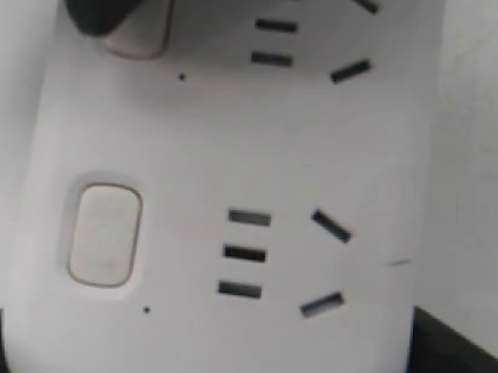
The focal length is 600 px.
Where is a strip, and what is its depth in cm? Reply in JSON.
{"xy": [215, 362], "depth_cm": 9.6}
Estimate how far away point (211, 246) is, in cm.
9.9
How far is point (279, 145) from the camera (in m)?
0.101
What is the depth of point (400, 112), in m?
0.102
